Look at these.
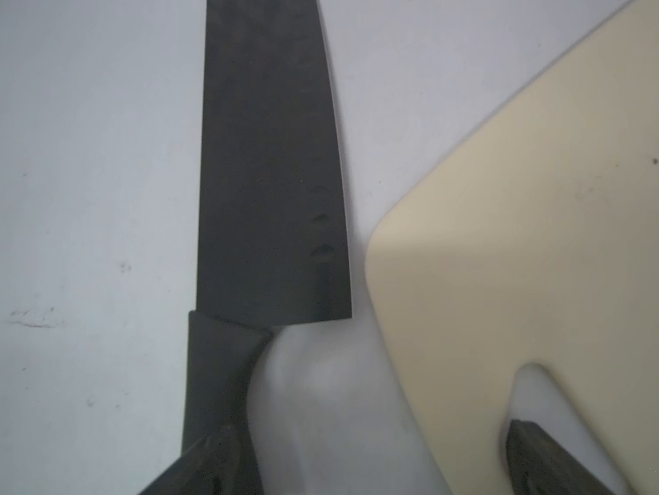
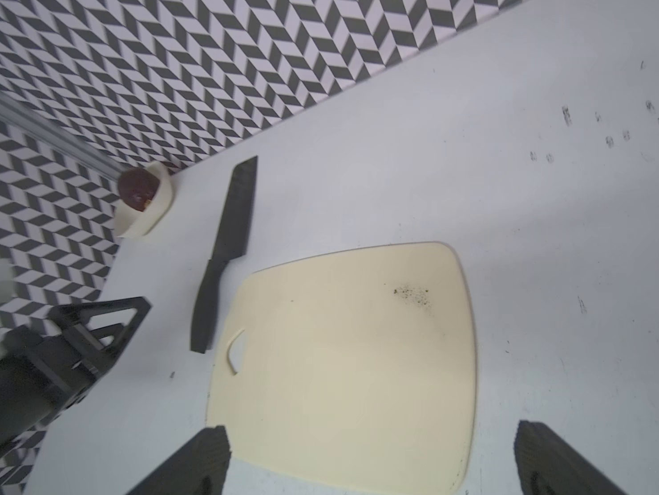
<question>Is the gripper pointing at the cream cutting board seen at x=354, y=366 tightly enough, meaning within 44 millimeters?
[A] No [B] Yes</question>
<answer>[A]</answer>
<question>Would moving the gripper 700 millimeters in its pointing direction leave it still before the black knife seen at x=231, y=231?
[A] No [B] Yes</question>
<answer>[A]</answer>
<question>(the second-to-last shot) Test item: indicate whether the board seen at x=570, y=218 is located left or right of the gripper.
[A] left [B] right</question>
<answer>[B]</answer>
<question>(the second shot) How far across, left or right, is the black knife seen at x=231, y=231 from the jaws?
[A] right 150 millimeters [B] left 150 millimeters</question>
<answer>[B]</answer>
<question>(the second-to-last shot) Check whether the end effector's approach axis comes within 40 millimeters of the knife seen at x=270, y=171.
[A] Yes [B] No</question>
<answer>[B]</answer>
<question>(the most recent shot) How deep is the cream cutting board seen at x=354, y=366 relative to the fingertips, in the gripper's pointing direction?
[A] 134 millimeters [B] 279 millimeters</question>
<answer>[A]</answer>
